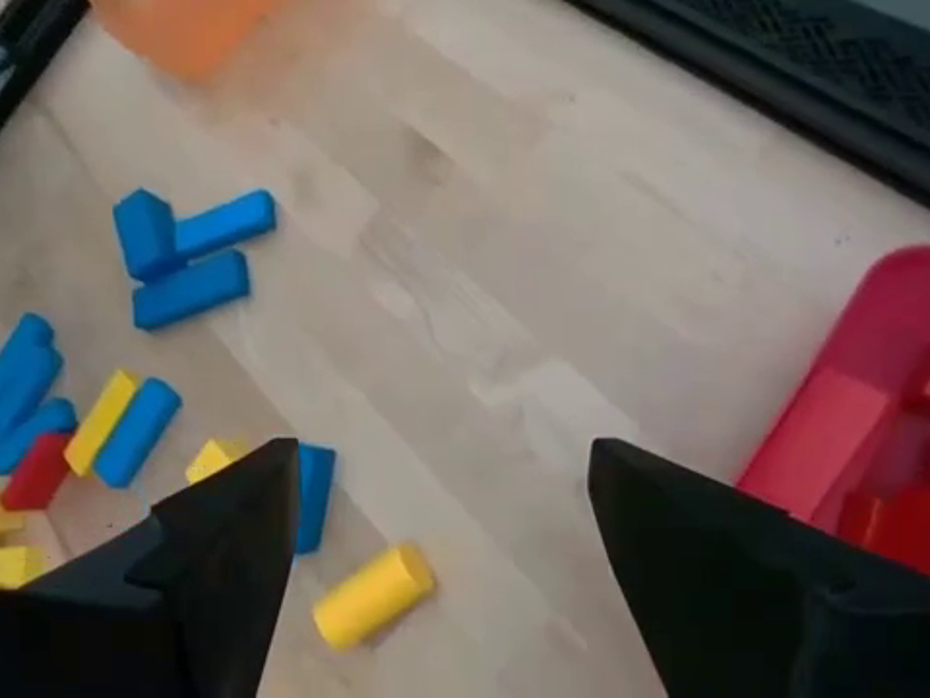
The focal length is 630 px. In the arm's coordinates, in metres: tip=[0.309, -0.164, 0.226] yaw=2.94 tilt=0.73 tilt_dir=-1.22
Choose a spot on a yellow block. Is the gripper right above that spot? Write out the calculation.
Yellow block: at (388, 584)
Spot straight below the gripper: (612, 493)
Error right in the image ≈ -0.110 m
Error up in the image ≈ -0.046 m
Image right, in the arm's axes = (cos(yaw), sin(yaw)) = (cos(2.94), sin(2.94)) = (-0.980, 0.200)
Image up, in the arm's axes = (-sin(yaw), cos(yaw)) = (-0.200, -0.980)
Move = error right × image right + error up × image up = -0.110 × (-0.980, 0.200) + (-0.046) × (-0.200, -0.980) = (0.117, 0.023) m
Goal = tip + move = (0.309, -0.164) + (0.117, 0.023) = (0.426, -0.141) m
Distance to move = √(0.117² + 0.023²) = 0.119 m
Lined up (within 0.02 m)? 0.119 ≥ 0.02, so no
